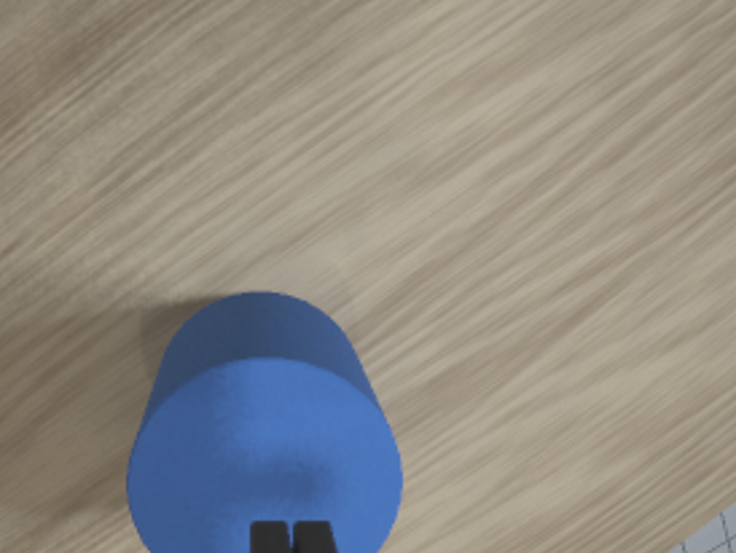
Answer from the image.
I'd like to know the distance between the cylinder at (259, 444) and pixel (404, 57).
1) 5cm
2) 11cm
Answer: 2)
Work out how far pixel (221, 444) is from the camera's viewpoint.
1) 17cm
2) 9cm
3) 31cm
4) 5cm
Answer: 1)
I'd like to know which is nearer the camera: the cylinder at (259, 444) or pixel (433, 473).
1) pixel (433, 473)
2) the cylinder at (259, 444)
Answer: 2)
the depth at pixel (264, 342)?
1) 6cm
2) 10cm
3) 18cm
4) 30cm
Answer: 3)
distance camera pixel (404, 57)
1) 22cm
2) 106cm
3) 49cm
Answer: 1)
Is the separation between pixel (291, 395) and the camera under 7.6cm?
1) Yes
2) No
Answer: 2)
